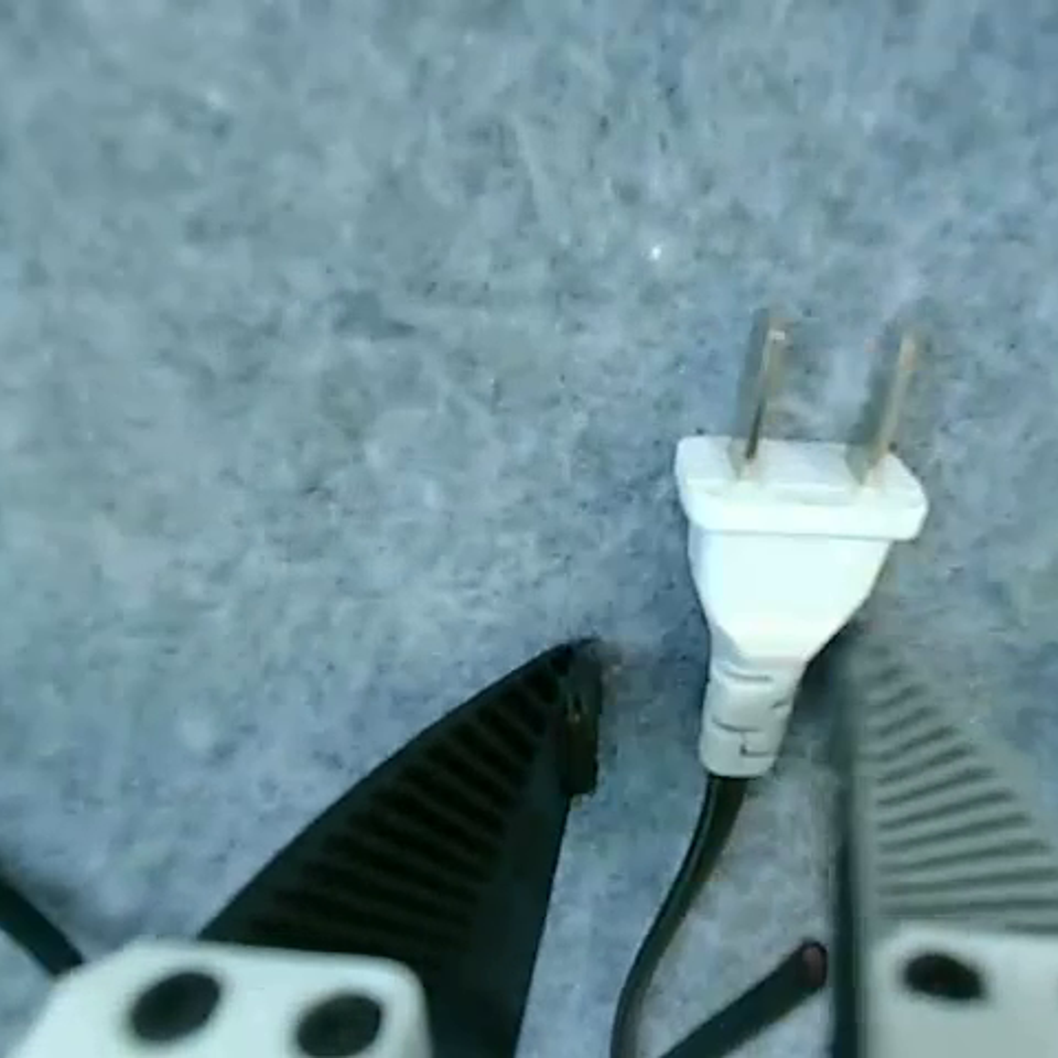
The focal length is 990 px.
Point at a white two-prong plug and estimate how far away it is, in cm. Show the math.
Pixel: (796, 519)
Endpoints: (690, 553), (916, 534)
Size in the image = √((916 - 690)² + (553 - 534)²) = 227 px
Actual size ≈ 2.3 cm
Depth = focal length × actual size / size in the image = 990 × 2.3 / 227 = 10.0 cm
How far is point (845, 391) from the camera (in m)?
0.103
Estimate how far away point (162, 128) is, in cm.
8.6
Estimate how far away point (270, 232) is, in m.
0.091
